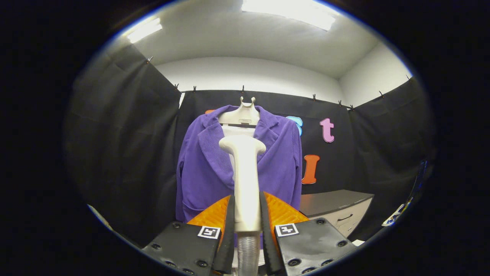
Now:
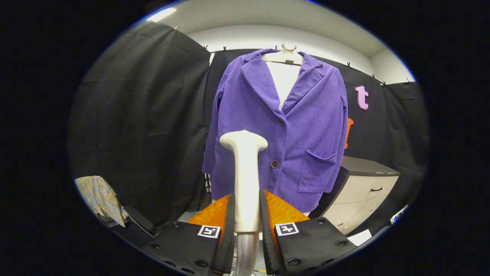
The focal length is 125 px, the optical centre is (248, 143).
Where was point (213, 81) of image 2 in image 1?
[181, 127]
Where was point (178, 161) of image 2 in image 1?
[154, 205]
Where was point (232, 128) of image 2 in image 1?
[194, 195]
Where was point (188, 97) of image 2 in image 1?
[158, 144]
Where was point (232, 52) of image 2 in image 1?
[201, 93]
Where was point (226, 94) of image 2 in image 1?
[186, 164]
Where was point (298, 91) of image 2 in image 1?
hidden
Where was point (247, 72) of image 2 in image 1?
[203, 143]
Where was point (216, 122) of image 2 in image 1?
[180, 188]
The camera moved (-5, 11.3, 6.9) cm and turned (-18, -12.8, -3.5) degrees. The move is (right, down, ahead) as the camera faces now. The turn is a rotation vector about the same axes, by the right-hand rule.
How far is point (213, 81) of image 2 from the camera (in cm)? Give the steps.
Same point in image 1: (181, 127)
Lens distortion: too large to triangulate
Depth ≈ 105.4 cm
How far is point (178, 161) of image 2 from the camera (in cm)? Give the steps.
Same point in image 1: (154, 205)
Lens distortion: too large to triangulate
Depth ≈ 92.3 cm
